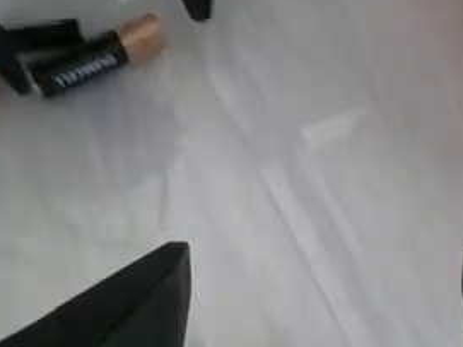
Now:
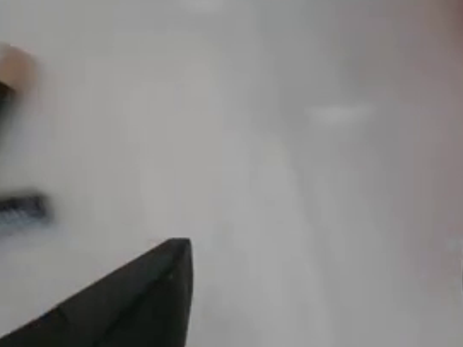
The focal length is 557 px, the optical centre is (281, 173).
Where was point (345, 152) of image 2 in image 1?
[288, 37]
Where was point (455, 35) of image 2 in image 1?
out of view
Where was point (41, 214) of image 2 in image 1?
out of view
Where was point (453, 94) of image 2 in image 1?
out of view
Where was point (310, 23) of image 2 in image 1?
out of view
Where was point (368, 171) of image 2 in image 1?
[320, 52]
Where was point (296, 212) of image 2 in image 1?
[242, 113]
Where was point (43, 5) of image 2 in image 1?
out of view
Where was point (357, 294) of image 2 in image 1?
[343, 194]
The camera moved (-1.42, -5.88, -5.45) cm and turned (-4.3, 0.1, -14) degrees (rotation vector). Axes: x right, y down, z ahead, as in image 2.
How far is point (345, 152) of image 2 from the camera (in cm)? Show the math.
Same point in image 1: (288, 37)
Lens distortion: small
Without the rotation = (288, 37) rotated by (4.3, -0.1, 14) degrees = (326, -2)
Parallax in y = -2 - 152 = -154 px
Pixels from centre = -2 - 173 = -175 px
Depth = (focal length * move down - pixels from centre * move ahead) / parallax = (557 * (-5.88) - (-175) * (-5.45)) / (-154) = (-3275.16 - 953.75) / (-154) = -4228.91 / (-154) = 27.5 cm
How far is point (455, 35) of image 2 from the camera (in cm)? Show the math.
Same point in image 1: out of view, so can't triangulate
Depth by eye ~ 30.7 cm
